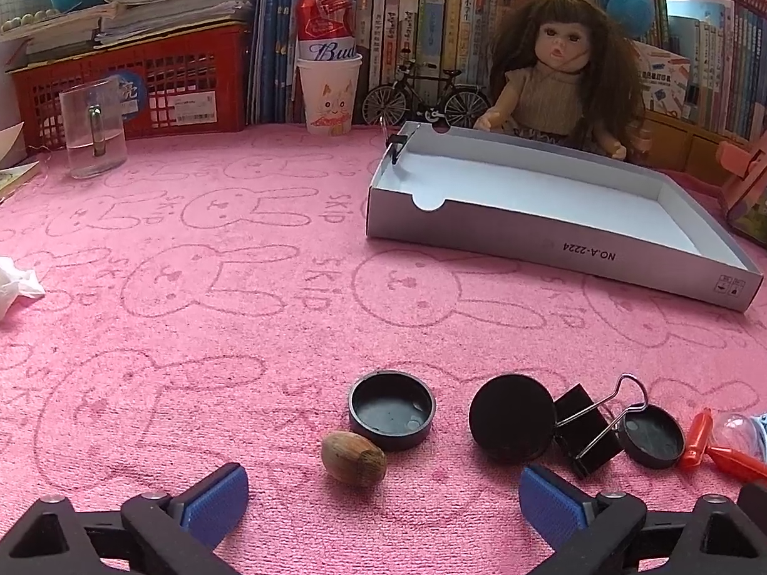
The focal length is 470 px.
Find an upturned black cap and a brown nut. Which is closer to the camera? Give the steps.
Upturned black cap: at (391, 410), depth ≈ 18.7 cm
Brown nut: at (353, 458), depth ≈ 15.5 cm
Comparison: 15.5 < 18.7
Answer: brown nut
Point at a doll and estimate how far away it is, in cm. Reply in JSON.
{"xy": [563, 67], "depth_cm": 43.2}
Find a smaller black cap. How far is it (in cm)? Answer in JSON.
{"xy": [652, 437], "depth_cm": 18.6}
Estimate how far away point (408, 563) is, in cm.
14.4
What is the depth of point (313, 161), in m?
0.434
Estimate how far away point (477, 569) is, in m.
0.143
